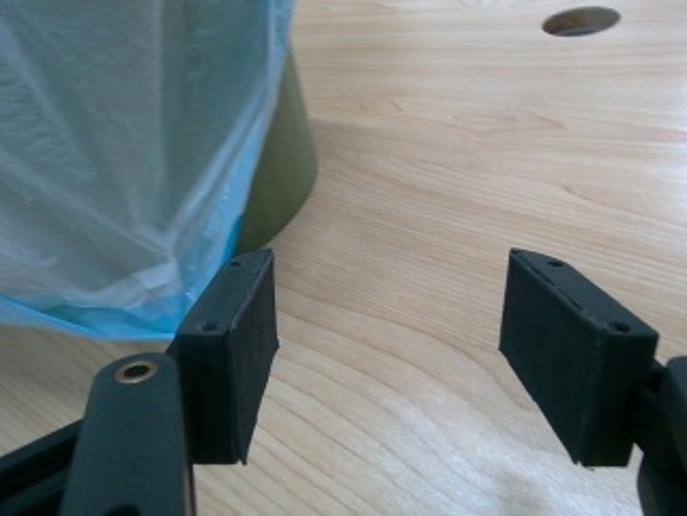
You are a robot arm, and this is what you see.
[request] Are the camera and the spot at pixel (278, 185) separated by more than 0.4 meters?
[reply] No.
